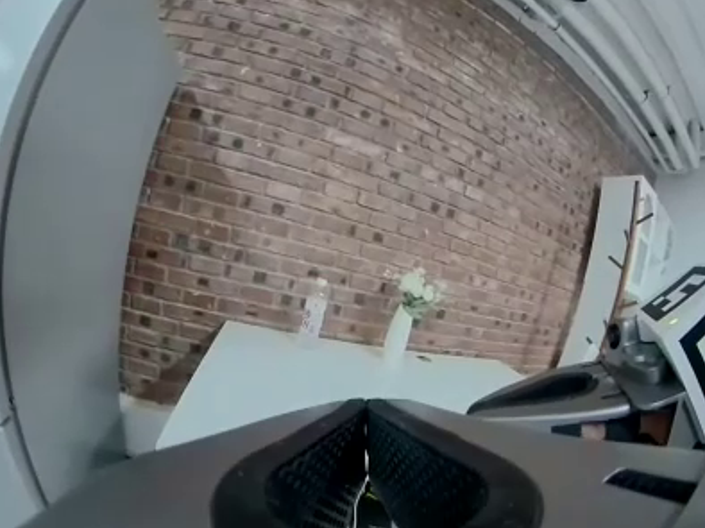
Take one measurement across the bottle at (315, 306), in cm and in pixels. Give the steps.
Real size ≈ 21.0 cm
Edges: (306, 343), (323, 277)
Size in the image = √((323 − 306)² + (343 − 277)²) = 68 px
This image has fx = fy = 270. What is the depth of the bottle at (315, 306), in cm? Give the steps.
Depth = focal length × real size / size in the image = 270 × 21.0 / 68 = 83.4 cm
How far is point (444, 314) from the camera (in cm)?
110.8
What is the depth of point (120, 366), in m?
0.74
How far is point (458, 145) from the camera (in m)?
1.02
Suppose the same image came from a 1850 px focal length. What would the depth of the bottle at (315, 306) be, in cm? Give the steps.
Depth = focal length × real size / size in the image = 1850 × 21.0 / 68 = 571.3 cm
